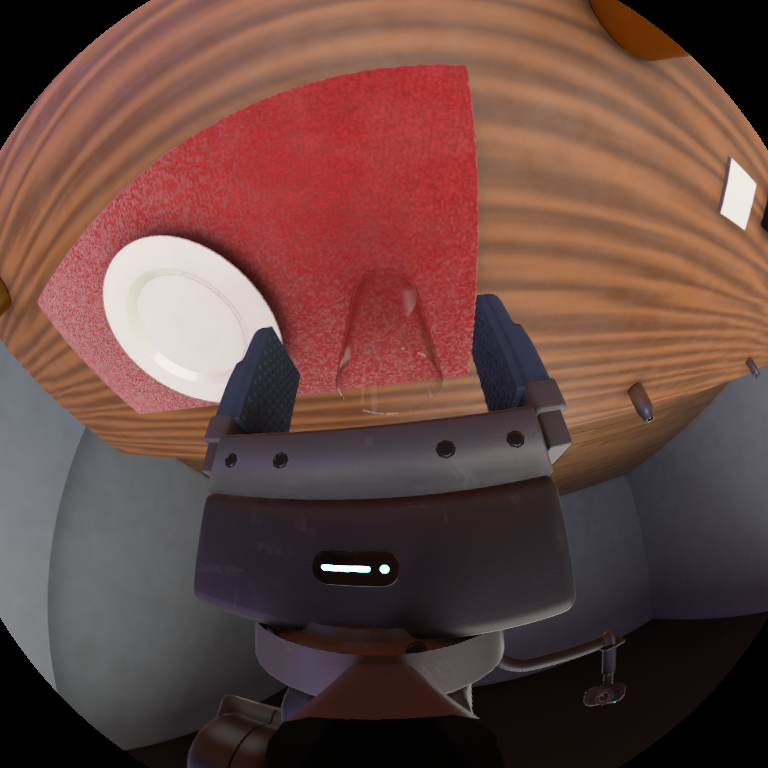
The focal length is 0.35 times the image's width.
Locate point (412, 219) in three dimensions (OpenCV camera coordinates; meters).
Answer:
(0.023, -0.132, 0.190)

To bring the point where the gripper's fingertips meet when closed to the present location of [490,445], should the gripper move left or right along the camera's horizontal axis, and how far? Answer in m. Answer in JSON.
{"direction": "right", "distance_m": 0.029}

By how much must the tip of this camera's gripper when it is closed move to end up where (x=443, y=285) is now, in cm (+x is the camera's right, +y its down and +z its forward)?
(6.0, -7.1, 11.2)

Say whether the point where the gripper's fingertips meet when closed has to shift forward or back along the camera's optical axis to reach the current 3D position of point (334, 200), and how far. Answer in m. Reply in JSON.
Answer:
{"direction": "forward", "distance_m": 0.046}

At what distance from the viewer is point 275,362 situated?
0.120 meters

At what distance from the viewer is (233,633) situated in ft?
8.193

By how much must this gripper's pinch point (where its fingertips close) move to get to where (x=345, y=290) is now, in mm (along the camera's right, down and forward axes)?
(-33, -66, 114)

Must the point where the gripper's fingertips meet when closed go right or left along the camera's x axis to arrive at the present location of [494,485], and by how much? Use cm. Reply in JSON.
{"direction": "right", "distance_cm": 2.9}

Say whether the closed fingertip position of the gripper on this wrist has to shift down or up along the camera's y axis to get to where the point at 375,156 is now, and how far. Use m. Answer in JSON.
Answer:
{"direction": "up", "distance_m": 0.143}

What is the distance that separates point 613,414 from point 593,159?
0.577 meters

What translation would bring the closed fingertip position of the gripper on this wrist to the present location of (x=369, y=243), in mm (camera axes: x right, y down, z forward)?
(-9, -96, 77)

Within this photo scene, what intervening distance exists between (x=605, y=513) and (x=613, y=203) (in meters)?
7.513

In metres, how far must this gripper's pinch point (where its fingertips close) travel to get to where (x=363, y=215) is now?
0.126

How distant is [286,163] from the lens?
146 millimetres

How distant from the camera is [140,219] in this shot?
0.149 meters

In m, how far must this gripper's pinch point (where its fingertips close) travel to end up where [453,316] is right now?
0.167

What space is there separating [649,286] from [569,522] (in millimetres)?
6819

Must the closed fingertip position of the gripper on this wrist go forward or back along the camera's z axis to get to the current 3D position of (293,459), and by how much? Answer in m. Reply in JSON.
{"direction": "back", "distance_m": 0.062}

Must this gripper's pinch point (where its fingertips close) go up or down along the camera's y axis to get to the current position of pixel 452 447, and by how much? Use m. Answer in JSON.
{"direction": "down", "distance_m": 0.037}

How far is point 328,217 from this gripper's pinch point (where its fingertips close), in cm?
13.2
